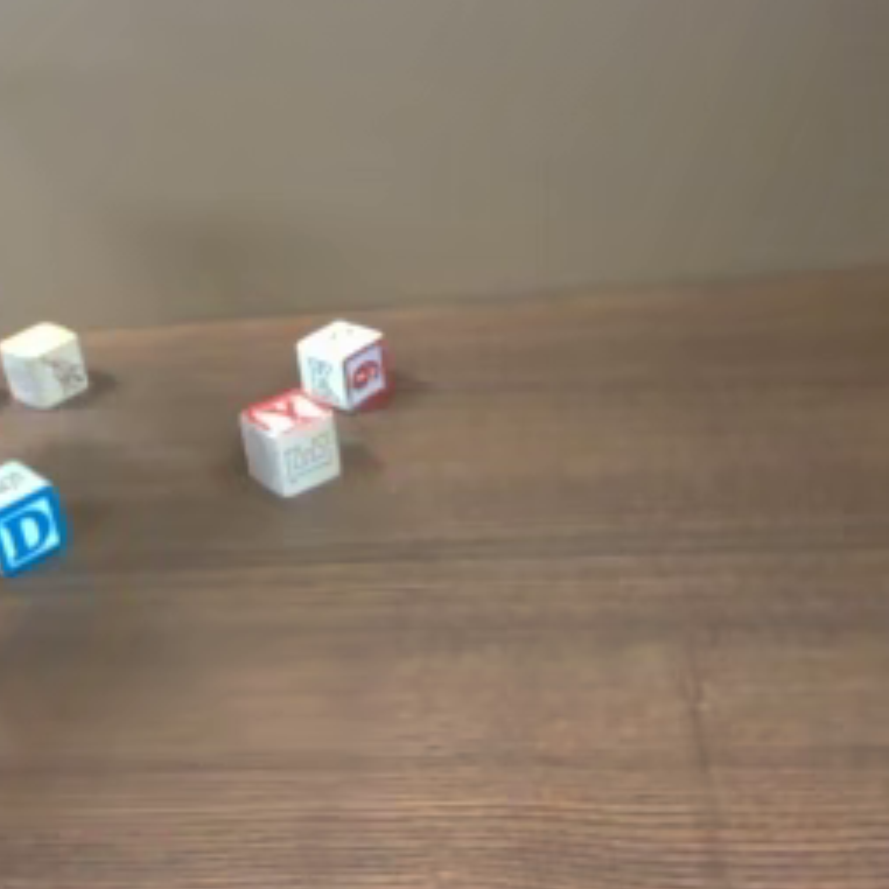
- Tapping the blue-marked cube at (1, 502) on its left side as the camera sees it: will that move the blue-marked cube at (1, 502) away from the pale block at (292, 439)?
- no
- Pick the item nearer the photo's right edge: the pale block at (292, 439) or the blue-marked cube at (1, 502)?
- the pale block
